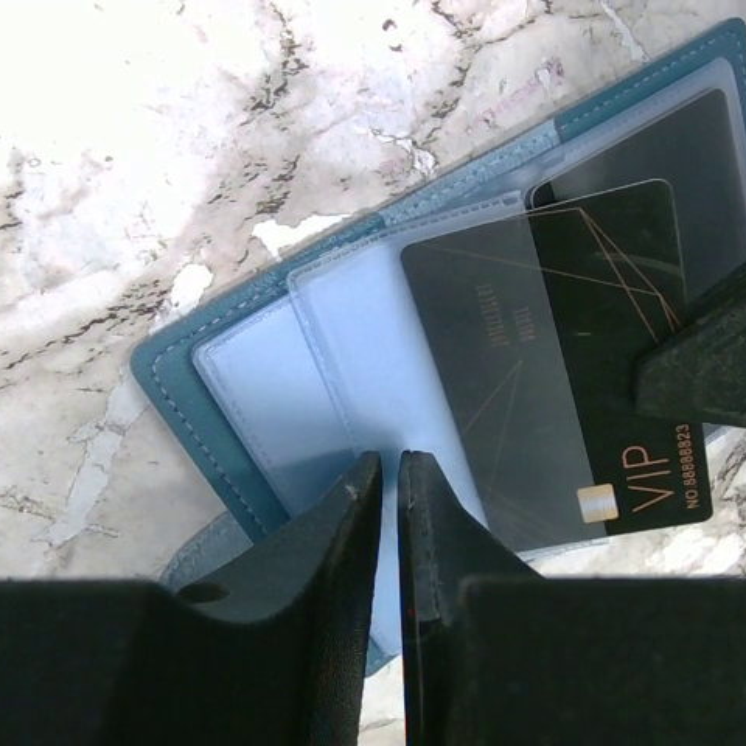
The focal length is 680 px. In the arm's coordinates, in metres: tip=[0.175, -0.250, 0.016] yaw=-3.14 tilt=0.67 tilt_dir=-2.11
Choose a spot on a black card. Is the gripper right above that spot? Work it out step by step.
Black card: pixel (546, 291)
Going straight down, the gripper lands at: (376, 449)
Gap right in the picture ≈ 0.031 m
Gap up in the picture ≈ 0.038 m
Picture right, in the arm's axes = (cos(yaw), sin(yaw)) = (cos(-3.14), sin(-3.14)) = (-1.000, -0.002)
Picture up, in the arm's axes = (-sin(yaw), cos(yaw)) = (0.002, -1.000)
Move = gap right · picture right + gap up · picture up = 0.031 · (-1.000, -0.002) + 0.038 · (0.002, -1.000) = (-0.031, -0.038) m
Goal = tip + move = (0.175, -0.250) + (-0.031, -0.038) = (0.144, -0.288) m
Length of the move = √((-0.031)² + (-0.038)²) = 0.049 m
Lined up (within 0.02 m)? 0.049 ≥ 0.02, so no
